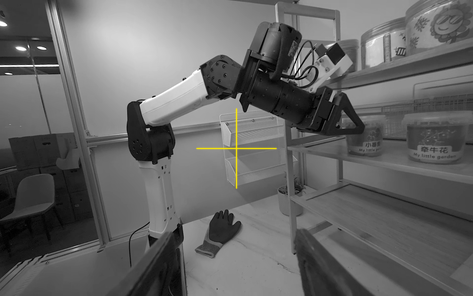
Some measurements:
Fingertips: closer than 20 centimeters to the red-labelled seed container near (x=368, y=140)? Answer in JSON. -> {"value": false}
